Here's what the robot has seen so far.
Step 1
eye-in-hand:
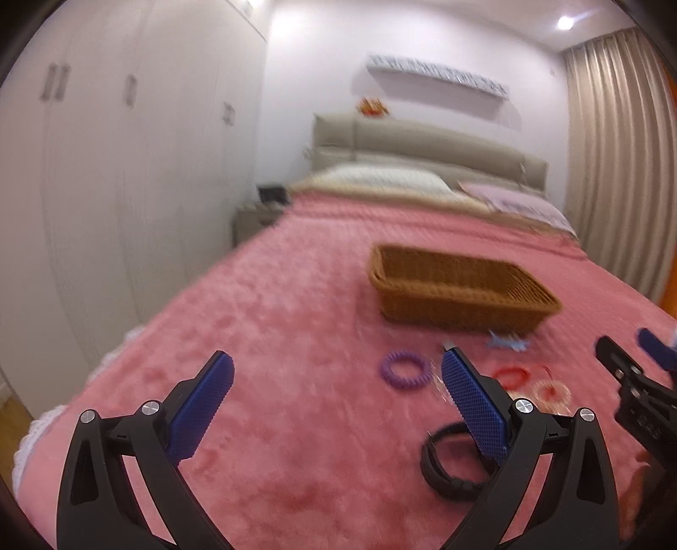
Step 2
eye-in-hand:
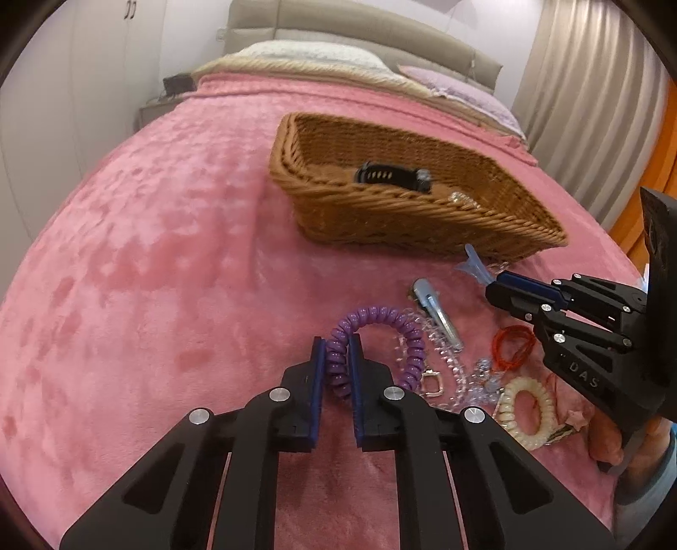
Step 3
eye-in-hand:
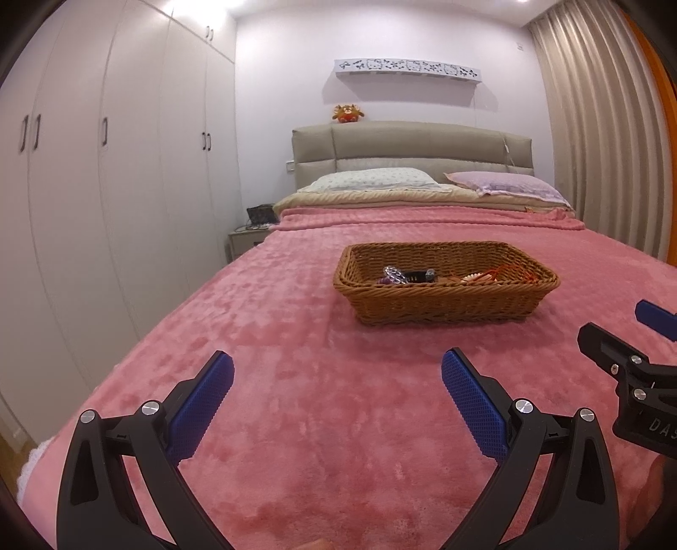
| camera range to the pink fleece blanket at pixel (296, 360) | 24.9cm |
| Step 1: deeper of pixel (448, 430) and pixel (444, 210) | Pixel (444, 210) |
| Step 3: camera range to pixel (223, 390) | 9.5cm |
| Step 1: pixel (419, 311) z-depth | 30.5cm |
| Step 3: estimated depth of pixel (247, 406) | 19.1cm |
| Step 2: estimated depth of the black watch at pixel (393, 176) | 22.0cm |
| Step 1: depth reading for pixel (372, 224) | 92.9cm |
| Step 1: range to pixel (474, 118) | 158.0cm |
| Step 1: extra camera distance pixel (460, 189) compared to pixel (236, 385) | 133.2cm |
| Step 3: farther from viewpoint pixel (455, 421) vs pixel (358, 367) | Pixel (358, 367) |
